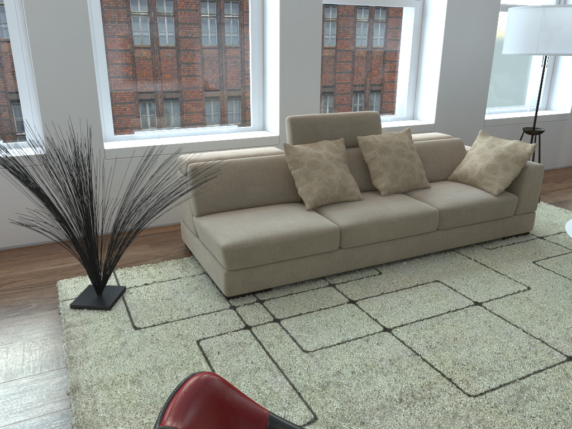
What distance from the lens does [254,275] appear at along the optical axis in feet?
9.45

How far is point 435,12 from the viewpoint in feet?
15.8

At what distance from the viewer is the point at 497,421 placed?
1970mm

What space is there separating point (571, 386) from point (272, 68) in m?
3.18

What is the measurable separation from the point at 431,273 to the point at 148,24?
2843 millimetres

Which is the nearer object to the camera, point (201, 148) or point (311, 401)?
point (311, 401)

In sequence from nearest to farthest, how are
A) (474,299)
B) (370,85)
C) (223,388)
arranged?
1. (223,388)
2. (474,299)
3. (370,85)

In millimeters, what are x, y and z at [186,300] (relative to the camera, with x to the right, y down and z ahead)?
(-575, 500, 2872)

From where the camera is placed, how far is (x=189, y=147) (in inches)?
157

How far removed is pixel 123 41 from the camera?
12.6ft

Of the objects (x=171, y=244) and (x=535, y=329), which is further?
(x=171, y=244)

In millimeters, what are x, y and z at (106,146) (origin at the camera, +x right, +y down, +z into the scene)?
(-1380, -527, 3818)

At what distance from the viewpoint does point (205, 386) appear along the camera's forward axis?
125 cm

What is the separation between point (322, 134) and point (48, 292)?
2088mm

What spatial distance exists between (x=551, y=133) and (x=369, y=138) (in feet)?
11.0

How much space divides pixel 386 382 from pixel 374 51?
358cm

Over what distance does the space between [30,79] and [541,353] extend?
3.75 metres

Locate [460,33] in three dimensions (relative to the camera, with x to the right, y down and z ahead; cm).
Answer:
(170, -177, 484)

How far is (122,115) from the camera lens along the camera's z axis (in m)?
4.01

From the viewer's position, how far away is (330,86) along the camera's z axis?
476 centimetres

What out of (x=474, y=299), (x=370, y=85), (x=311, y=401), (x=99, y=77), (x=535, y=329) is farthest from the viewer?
(x=370, y=85)

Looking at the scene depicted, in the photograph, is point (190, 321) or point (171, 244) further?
point (171, 244)

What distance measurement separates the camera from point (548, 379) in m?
2.21
